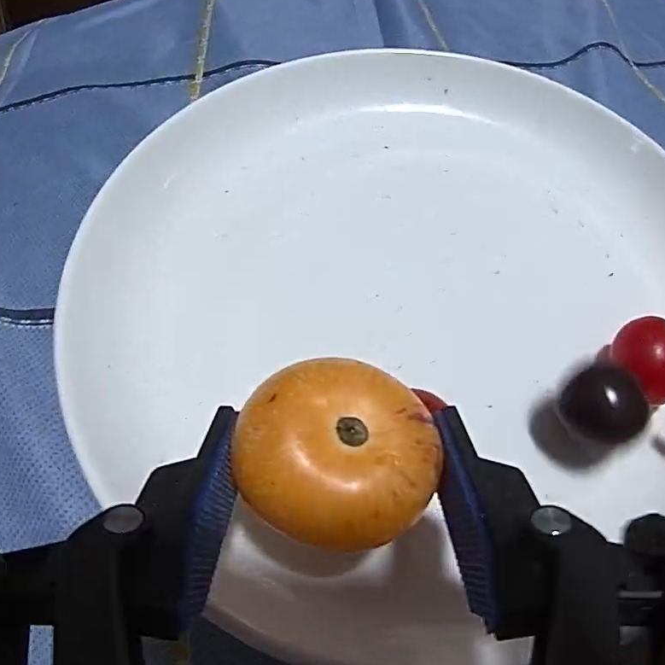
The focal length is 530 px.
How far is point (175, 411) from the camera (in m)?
0.159
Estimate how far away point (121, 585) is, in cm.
6.3
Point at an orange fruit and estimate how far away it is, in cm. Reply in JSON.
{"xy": [338, 453], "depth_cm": 9.6}
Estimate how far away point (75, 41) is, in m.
0.311
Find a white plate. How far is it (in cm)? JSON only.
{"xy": [412, 139], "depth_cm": 23.5}
